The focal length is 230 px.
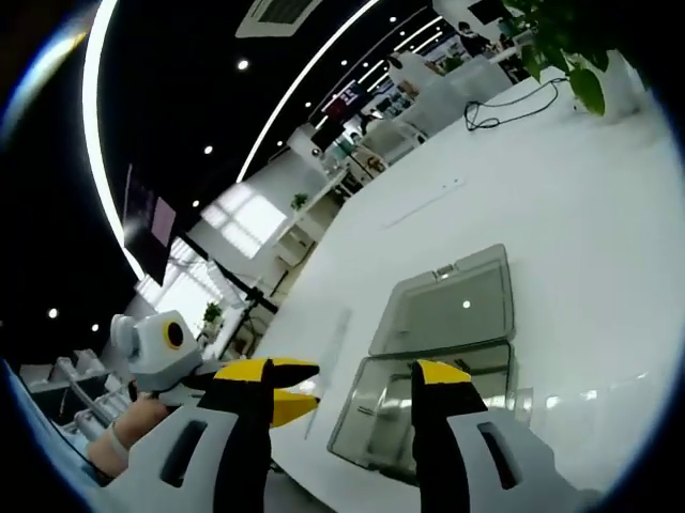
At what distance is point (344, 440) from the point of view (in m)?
0.177

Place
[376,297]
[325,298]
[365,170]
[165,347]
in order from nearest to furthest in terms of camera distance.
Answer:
[165,347], [376,297], [325,298], [365,170]

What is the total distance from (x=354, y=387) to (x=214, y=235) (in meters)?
5.257

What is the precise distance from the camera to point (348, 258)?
2.112 ft

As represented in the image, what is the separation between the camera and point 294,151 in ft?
19.202

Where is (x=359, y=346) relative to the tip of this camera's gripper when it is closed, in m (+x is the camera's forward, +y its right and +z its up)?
(0.208, 0.020, -0.071)

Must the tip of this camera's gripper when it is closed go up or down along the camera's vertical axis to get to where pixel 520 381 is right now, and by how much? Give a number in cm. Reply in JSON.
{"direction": "down", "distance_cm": 3.7}

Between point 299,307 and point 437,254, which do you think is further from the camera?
point 299,307

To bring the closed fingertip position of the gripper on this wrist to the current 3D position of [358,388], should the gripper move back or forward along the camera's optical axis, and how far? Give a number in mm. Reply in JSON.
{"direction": "forward", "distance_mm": 88}

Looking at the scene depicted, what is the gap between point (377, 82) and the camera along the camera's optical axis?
4442 millimetres

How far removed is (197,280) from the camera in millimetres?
4055

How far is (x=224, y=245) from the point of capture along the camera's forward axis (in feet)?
15.005

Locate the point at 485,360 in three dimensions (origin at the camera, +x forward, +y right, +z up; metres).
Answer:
(0.150, 0.119, -0.084)

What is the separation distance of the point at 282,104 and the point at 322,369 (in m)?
4.532

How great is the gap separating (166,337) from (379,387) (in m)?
0.227

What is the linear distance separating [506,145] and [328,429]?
61.9 centimetres

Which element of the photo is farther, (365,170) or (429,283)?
(365,170)

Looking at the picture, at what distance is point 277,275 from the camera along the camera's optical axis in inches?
198.94

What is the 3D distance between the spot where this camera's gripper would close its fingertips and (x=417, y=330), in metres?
0.131

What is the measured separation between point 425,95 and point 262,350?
4.125ft

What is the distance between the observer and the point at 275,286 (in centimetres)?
494.3

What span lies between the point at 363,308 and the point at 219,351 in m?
0.660

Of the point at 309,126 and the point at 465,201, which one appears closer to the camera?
the point at 465,201

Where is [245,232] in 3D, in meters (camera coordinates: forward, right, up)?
(4.914, -2.283, 0.675)

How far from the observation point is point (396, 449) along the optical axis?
16.1cm

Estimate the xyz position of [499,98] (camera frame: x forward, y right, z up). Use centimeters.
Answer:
(53.1, 58.8, 61.5)

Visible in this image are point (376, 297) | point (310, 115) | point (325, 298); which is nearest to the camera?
point (376, 297)
